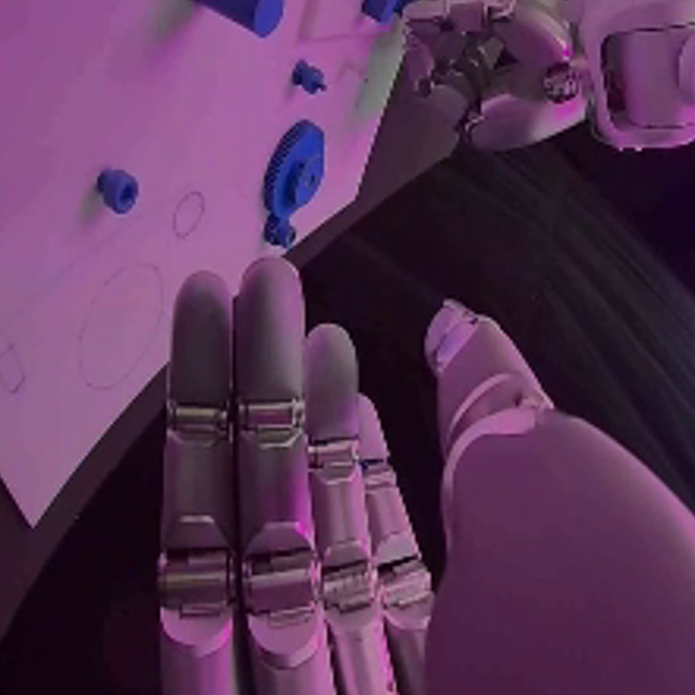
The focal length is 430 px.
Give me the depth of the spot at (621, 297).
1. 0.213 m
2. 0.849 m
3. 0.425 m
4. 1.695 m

4.

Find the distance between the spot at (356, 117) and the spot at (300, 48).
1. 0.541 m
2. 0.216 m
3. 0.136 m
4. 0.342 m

3.

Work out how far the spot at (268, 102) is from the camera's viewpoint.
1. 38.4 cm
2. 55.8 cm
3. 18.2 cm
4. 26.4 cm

4.

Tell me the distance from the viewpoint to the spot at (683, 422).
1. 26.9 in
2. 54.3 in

2.

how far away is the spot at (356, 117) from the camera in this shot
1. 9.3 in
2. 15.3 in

2.

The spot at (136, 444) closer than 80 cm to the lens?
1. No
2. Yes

2.

